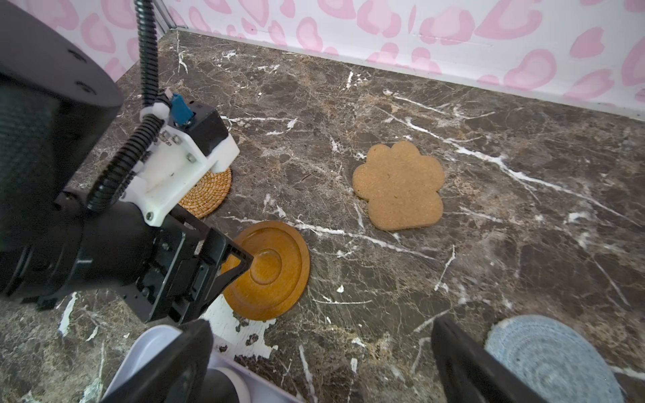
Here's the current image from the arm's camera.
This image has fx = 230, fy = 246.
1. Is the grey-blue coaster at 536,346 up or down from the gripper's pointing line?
It's down.
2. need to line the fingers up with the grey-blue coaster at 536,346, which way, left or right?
Looks like right.
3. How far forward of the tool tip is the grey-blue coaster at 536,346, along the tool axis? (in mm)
68 millimetres or so.
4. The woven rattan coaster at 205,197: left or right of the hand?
I'm going with left.
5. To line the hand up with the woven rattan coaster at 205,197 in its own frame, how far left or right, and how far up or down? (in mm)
Go 162 millimetres left and 56 millimetres down.
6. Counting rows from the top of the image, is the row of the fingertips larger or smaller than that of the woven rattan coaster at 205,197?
The row number is larger for the fingertips.
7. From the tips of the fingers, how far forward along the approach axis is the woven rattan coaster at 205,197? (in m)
About 0.234 metres along the axis.
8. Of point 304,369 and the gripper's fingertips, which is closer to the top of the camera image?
The gripper's fingertips are nearer the top of the camera image than point 304,369.
